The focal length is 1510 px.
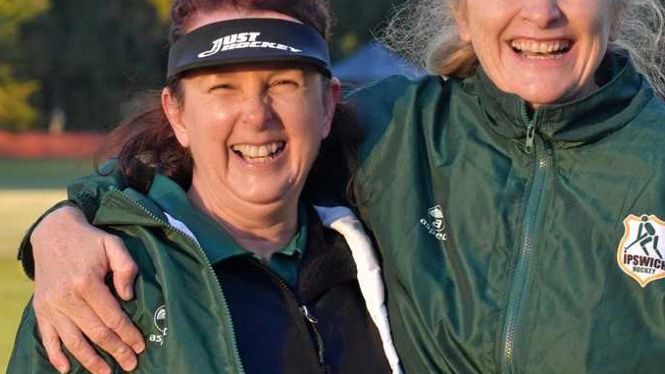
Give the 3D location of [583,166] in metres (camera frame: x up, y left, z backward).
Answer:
(0.04, -0.51, -3.04)

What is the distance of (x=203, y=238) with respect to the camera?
3.00 meters

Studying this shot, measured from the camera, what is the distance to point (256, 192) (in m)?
3.09

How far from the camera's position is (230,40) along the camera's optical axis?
9.95 ft

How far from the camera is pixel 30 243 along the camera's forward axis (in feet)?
10.7

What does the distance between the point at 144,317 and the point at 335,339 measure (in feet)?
1.35

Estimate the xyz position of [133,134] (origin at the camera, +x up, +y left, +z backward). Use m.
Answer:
(0.12, 0.44, -3.39)

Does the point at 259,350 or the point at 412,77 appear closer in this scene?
the point at 259,350

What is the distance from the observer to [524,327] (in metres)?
2.96

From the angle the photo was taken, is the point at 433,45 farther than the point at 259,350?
Yes

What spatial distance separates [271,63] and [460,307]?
24.6 inches

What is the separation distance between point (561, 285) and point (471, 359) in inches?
9.3

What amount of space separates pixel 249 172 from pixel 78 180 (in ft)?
1.57

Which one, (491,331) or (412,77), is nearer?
(491,331)

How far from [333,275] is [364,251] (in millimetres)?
84

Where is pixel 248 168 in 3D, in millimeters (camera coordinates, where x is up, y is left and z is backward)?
(38, 171, -3105)

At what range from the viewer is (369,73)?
3035 cm

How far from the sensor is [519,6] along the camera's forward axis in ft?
10.2

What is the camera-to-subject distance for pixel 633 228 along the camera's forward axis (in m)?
2.93

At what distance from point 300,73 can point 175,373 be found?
682mm

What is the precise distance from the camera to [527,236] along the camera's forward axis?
3.02m
